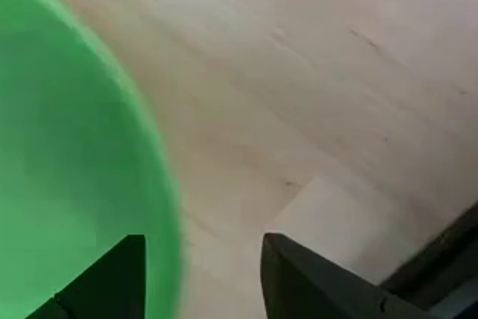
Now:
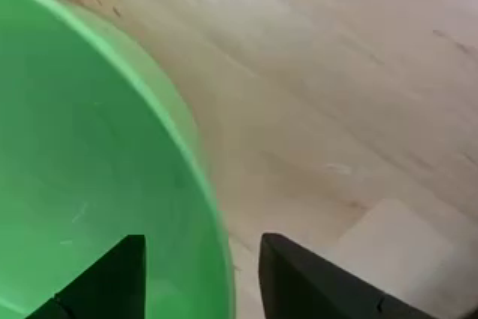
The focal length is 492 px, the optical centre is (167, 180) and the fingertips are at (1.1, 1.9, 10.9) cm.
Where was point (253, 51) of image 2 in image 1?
[203, 47]
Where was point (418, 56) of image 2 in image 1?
[338, 52]
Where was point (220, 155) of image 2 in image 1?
[175, 140]
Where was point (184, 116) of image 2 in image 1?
[145, 107]
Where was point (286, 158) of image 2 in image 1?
[232, 142]
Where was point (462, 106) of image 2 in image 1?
[374, 94]
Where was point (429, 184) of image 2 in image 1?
[349, 163]
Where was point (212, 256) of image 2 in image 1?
[168, 235]
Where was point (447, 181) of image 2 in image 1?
[364, 160]
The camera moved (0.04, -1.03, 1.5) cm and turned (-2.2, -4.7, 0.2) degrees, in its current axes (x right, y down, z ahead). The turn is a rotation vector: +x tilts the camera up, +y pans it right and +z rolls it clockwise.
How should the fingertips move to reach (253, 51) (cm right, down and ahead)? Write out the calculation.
In image 1: (203, 47)
Lens distortion: small
Corrected for the turn = (203, 47) rotated by (2.2, 4.7, -0.2) degrees = (244, 25)
Disparity in y = 25 - 51 = -26 px
Pixels from centre = 25 - 180 = -155 px
Depth = (focal length * move down - pixels from centre * move ahead) / disparity = (492 * (-1.03) - (-155) * 1.5) / (-26) = (-506.76 - (-232.5)) / (-26) = -274.26 / (-26) = 10.5 cm
Right of the camera = (x - centre x) * depth / focal length = (253 - 167) * 10.5 / 492 = 1.8 cm
Down from the camera = (y - centre y) * depth / focal length = (51 - 180) * 10.5 / 492 = -2.8 cm
From the fingertips = (right, down, depth) - fingertips = (1.8, -2.8, 10.5) - (1.1, 1.9, 10.9) = (0.7, -4.7, -0.4) cm
Would the fingertips close on that exact spot? no
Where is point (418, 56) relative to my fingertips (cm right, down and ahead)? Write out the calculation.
In image 1: (338, 52)
Lens distortion: small
Corrected for the turn = (338, 52) rotated by (2.2, 4.7, -0.2) degrees = (386, 26)
Disparity in x = 386 - 418 = -32 px
Pixels from centre = 386 - 167 = 219 px
Depth = (focal length * move right - pixels from centre * move ahead) / disparity = (492 * 0.04 - 219 * 1.5) / (-32) = (19.68 - 328.5) / (-32) = -308.82 / (-32) = 9.7 cm
Right of the camera = (x - centre x) * depth / focal length = (418 - 167) * 9.7 / 492 = 4.9 cm
Down from the camera = (y - centre y) * depth / focal length = (56 - 180) * 9.7 / 492 = -2.4 cm
From the fingertips = (right, down, depth) - fingertips = (4.9, -2.4, 9.7) - (1.1, 1.9, 10.9) = (3.8, -4.3, -1.2) cm
Would the fingertips close on that exact spot? no
